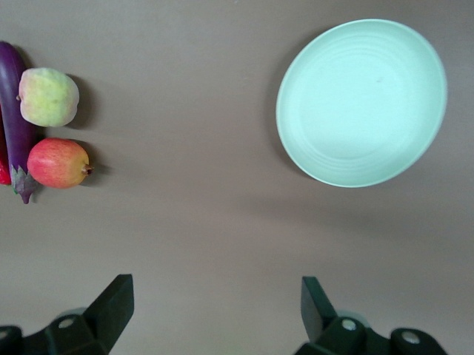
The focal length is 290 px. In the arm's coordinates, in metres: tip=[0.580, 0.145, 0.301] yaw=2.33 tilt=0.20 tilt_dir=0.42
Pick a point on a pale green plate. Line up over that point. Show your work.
Pale green plate: pixel (361, 102)
Going straight down, the gripper lands at: (242, 159)
Gap right in the image ≈ 0.172 m
Gap up in the image ≈ 0.085 m
Image right, in the arm's axes = (cos(yaw), sin(yaw)) = (cos(2.33), sin(2.33)) = (-0.688, 0.725)
Image up, in the arm's axes = (-sin(yaw), cos(yaw)) = (-0.725, -0.688)
Move = gap right * image right + gap up * image up = 0.172 * (-0.688, 0.725) + 0.085 * (-0.725, -0.688) = (-0.180, 0.066) m
Target = tip + move = (0.580, 0.145) + (-0.180, 0.066) = (0.400, 0.211) m
Length of the move = sqrt((-0.180)^2 + 0.066^2) = 0.192 m
Lined up before moving (within 0.02 m)? 0.192 >= 0.02, so no
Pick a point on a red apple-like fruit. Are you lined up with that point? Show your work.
Red apple-like fruit: pixel (58, 163)
Going straight down, the gripper lands at: (242, 159)
Gap right in the image ≈ -0.258 m
Gap up in the image ≈ 0.009 m
Image right, in the arm's axes = (cos(yaw), sin(yaw)) = (cos(2.33), sin(2.33)) = (-0.688, 0.725)
Image up, in the arm's axes = (-sin(yaw), cos(yaw)) = (-0.725, -0.688)
Move = gap right * image right + gap up * image up = -0.258 * (-0.688, 0.725) + 0.009 * (-0.725, -0.688) = (0.171, -0.193) m
Target = tip + move = (0.580, 0.145) + (0.171, -0.193) = (0.751, -0.048) m
Length of the move = sqrt(0.171^2 + (-0.193)^2) = 0.258 m
Lined up (within 0.02 m)? 0.258 >= 0.02, so no
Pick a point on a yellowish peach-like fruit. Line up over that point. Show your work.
Yellowish peach-like fruit: pixel (48, 96)
Going straight down, the gripper lands at: (242, 159)
Gap right in the image ≈ -0.251 m
Gap up in the image ≈ 0.100 m
Image right, in the arm's axes = (cos(yaw), sin(yaw)) = (cos(2.33), sin(2.33)) = (-0.688, 0.725)
Image up, in the arm's axes = (-sin(yaw), cos(yaw)) = (-0.725, -0.688)
Move = gap right * image right + gap up * image up = -0.251 * (-0.688, 0.725) + 0.100 * (-0.725, -0.688) = (0.100, -0.251) m
Target = tip + move = (0.580, 0.145) + (0.100, -0.251) = (0.680, -0.106) m
Length of the move = sqrt(0.100^2 + (-0.251)^2) = 0.270 m
Lined up before moving (within 0.02 m)? 0.270 >= 0.02, so no
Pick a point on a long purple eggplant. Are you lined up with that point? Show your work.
Long purple eggplant: pixel (15, 118)
Going straight down, the gripper lands at: (242, 159)
Gap right in the image ≈ -0.329 m
Gap up in the image ≈ 0.070 m
Image right, in the arm's axes = (cos(yaw), sin(yaw)) = (cos(2.33), sin(2.33)) = (-0.688, 0.725)
Image up, in the arm's axes = (-sin(yaw), cos(yaw)) = (-0.725, -0.688)
Move = gap right * image right + gap up * image up = -0.329 * (-0.688, 0.725) + 0.070 * (-0.725, -0.688) = (0.176, -0.287) m
Target = tip + move = (0.580, 0.145) + (0.176, -0.287) = (0.756, -0.142) m
Length of the move = sqrt(0.176^2 + (-0.287)^2) = 0.337 m
Lined up (within 0.02 m)? 0.337 >= 0.02, so no
